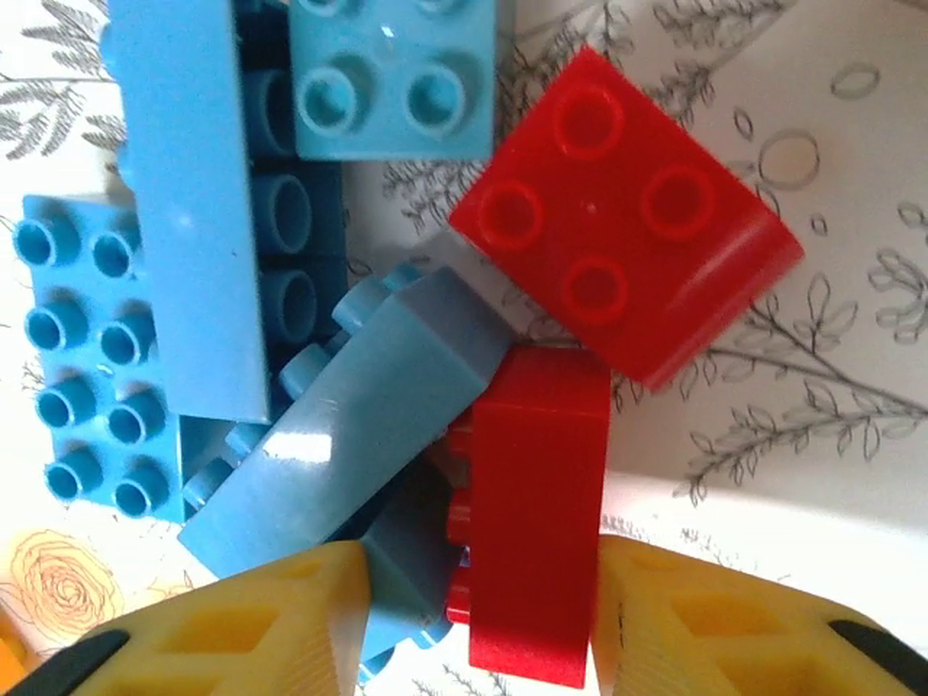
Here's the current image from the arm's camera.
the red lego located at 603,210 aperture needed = 0.043 metres
